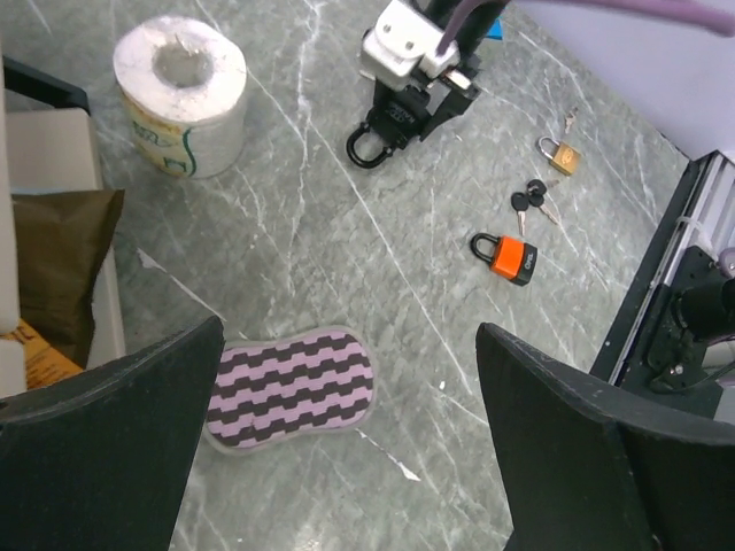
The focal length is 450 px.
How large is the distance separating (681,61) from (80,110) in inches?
28.83

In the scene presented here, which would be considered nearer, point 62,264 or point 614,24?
point 62,264

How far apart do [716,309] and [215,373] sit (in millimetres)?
567

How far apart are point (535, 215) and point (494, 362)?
1.481 feet

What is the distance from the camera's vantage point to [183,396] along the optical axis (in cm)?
11.9

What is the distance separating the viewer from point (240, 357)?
0.38 m

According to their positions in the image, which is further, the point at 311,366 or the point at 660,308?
the point at 660,308

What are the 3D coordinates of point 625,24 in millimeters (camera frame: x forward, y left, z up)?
(619, -361, 353)

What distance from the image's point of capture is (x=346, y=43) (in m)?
0.53

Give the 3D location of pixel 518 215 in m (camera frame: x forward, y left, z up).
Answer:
(0.527, -0.179, 0.074)

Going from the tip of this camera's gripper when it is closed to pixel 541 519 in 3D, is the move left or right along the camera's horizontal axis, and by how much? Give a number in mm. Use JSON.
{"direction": "right", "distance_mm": 42}

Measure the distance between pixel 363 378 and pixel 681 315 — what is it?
0.41m

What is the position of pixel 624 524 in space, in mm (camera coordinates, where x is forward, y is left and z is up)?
(66, -39, -37)

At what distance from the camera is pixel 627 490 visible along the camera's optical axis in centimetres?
6.2

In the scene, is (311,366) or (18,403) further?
(311,366)

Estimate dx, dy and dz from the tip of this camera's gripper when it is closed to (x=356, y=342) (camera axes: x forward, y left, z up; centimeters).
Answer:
(25.5, 0.3, -4.0)

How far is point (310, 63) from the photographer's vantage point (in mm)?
504

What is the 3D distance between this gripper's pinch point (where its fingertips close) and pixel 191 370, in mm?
50

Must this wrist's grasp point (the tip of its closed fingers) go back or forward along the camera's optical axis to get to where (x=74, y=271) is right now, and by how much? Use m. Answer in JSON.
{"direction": "forward", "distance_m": 0.173}

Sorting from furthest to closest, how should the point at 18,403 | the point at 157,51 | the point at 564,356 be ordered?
1. the point at 564,356
2. the point at 157,51
3. the point at 18,403

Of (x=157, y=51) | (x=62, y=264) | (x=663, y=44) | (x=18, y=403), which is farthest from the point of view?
(x=663, y=44)

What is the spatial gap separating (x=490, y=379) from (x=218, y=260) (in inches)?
13.09

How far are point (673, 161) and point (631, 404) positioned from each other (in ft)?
2.33

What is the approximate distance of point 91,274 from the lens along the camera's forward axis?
32.7 centimetres

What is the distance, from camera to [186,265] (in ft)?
1.32

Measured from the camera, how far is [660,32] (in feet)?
1.97

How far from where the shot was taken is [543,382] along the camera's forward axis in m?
0.09
